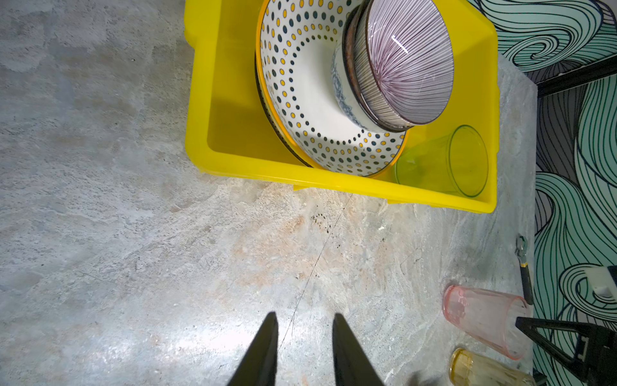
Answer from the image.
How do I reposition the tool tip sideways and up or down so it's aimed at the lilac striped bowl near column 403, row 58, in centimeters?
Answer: 11.0 to the right, then 10.9 up
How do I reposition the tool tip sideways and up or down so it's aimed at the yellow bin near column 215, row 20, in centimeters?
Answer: 5.5 to the left, then 12.1 up
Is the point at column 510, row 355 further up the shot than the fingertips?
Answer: no
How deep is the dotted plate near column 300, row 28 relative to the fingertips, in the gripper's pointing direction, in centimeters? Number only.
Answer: 22.3
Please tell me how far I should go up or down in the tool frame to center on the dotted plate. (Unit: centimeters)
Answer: 13.6 up
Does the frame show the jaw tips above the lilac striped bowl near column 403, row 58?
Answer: no
